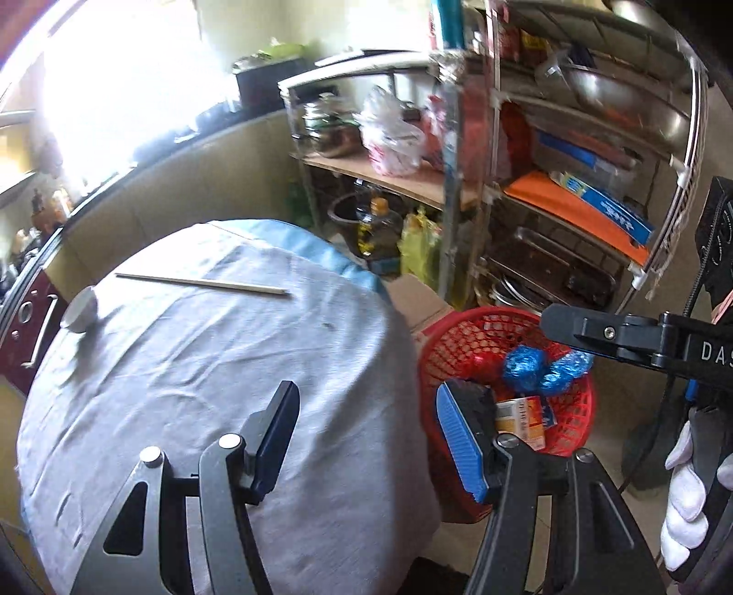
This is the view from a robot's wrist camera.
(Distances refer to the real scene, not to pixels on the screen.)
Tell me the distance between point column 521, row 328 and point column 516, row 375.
Approx. 7.8 cm.
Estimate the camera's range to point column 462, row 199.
Approx. 51.0 cm.
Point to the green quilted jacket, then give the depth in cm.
Not in this picture.
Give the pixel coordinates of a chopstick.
column 202, row 283
